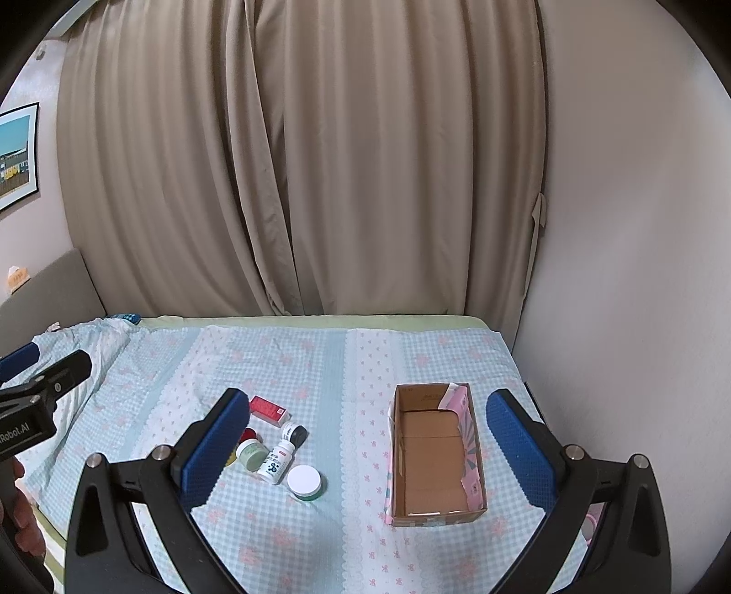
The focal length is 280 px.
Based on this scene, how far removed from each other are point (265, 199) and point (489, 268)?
2.897ft

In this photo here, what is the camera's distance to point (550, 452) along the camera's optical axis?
65mm

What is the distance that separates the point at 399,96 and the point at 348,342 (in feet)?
2.652

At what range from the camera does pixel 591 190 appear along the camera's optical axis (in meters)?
0.577

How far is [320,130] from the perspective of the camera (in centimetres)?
76.0

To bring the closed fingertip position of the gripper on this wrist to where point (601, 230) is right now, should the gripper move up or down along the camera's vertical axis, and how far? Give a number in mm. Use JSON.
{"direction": "up", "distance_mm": 263}

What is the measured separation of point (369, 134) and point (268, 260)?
0.584 metres

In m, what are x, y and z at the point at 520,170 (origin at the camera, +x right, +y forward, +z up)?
(0.537, 0.789, 0.490)

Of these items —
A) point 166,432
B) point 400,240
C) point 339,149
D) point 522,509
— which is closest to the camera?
point 522,509

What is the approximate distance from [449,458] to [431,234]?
72.0 cm

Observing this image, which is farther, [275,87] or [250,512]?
[275,87]

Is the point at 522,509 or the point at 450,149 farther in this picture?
the point at 450,149

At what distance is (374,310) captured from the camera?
43.27 inches

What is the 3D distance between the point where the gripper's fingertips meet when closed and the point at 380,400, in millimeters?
668

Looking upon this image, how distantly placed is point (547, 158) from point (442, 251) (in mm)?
566

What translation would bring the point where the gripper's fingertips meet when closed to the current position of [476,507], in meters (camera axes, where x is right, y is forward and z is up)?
(0.225, 0.315, -0.364)

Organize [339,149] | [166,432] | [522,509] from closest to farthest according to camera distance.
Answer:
[522,509] < [166,432] < [339,149]

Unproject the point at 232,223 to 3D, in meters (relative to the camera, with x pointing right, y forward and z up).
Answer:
(-0.478, 0.904, 0.315)

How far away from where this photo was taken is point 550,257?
836mm

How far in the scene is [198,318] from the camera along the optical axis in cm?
101.5

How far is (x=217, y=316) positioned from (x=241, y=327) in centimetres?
23.6

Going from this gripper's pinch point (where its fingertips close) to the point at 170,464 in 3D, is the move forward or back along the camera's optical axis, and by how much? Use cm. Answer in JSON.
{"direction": "back", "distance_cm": 7.0}

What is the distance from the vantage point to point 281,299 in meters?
1.137

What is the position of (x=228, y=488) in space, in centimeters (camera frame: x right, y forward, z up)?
(-32.7, 52.0, -42.3)

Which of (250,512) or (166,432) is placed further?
(166,432)

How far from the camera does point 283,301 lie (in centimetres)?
114.1

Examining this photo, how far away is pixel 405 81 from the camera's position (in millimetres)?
623
